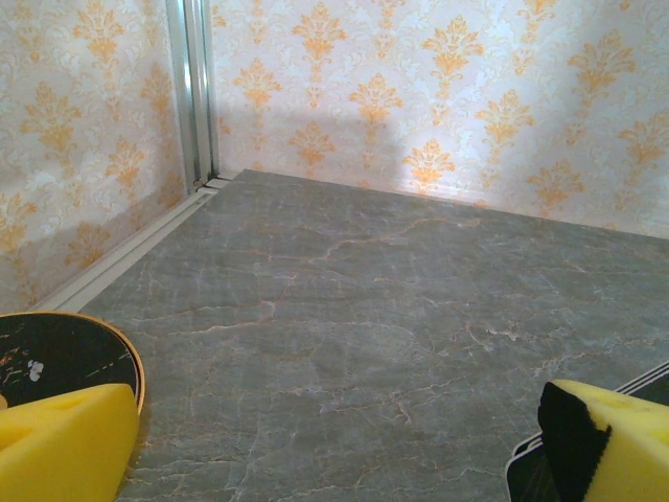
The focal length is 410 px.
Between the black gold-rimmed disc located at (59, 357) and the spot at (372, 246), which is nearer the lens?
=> The closer one is the black gold-rimmed disc located at (59, 357).
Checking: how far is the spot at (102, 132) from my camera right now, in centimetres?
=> Somewhere near 39.1 centimetres.
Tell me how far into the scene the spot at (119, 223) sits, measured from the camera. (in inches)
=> The spot at (119, 223) sits about 17.1 inches away.
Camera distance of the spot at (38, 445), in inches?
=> About 2.7 inches from the camera.
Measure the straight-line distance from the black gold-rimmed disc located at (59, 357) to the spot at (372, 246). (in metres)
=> It comes to 0.255 metres.
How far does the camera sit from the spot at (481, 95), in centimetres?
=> The camera is 43.3 centimetres from the spot at (481, 95).
